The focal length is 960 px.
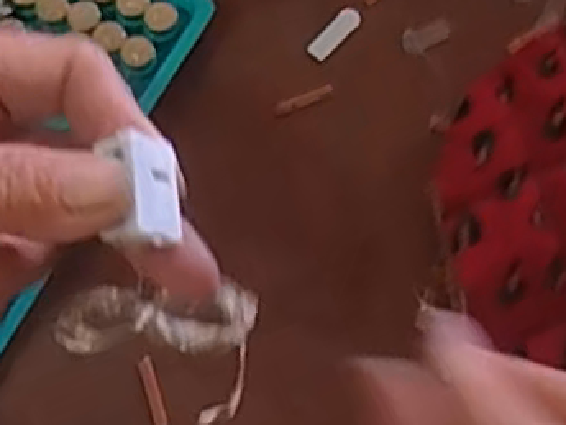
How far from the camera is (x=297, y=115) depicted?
344 millimetres

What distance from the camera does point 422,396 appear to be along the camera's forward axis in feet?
0.74

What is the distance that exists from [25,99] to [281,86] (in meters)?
0.11

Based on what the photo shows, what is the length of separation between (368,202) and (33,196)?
141 mm

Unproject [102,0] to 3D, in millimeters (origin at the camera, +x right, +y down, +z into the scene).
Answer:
(-64, -75, 336)

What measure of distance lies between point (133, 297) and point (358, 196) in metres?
0.10

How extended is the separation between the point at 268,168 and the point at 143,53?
59 millimetres

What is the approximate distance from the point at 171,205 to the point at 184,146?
0.09 metres

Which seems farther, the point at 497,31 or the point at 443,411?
the point at 497,31

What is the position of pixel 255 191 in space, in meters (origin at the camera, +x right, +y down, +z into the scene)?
(-0.010, -0.007, 0.333)

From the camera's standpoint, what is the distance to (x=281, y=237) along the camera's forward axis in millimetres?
330

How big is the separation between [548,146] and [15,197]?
0.19 meters

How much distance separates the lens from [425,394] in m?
0.23

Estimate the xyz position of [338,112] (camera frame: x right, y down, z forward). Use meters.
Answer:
(0.020, -0.036, 0.345)

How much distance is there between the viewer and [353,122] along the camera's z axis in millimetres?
345

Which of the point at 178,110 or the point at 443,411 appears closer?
the point at 443,411

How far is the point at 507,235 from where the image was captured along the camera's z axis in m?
0.33

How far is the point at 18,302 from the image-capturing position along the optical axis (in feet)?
1.00

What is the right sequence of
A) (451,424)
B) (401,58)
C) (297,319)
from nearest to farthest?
(451,424), (297,319), (401,58)

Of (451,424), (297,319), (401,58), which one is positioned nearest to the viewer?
(451,424)

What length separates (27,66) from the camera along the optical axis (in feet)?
0.83

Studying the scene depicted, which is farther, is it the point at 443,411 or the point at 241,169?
the point at 241,169

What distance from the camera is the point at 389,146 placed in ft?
1.12
